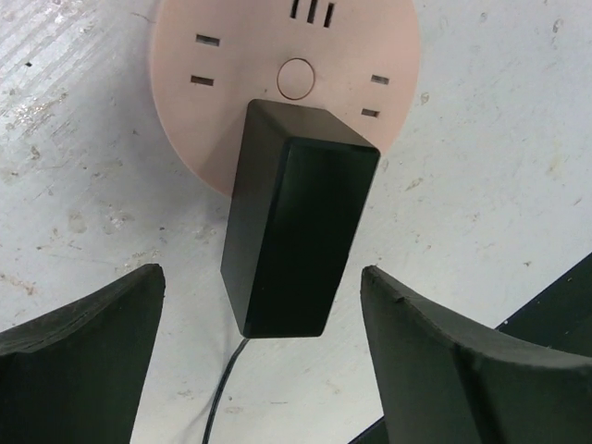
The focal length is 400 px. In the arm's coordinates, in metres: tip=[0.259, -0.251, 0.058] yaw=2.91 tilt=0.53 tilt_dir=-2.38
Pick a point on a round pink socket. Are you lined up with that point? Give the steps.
Round pink socket: pixel (310, 53)
Where the gripper would land: (260, 272)
Error right in the picture ≈ 0.025 m
Error up in the picture ≈ 0.075 m
Picture right, in the arm's axes = (cos(yaw), sin(yaw)) = (cos(2.91), sin(2.91)) = (-0.973, 0.230)
Picture up, in the arm's axes = (-sin(yaw), cos(yaw)) = (-0.230, -0.973)
Move = error right × picture right + error up × picture up = 0.025 × (-0.973, 0.230) + 0.075 × (-0.230, -0.973) = (-0.042, -0.067) m
New position = tip + move = (0.259, -0.251) + (-0.042, -0.067) = (0.217, -0.318) m
Distance to move = √((-0.042)² + (-0.067)²) = 0.079 m
Lined up (within 0.02 m)? 0.079 ≥ 0.02, so no
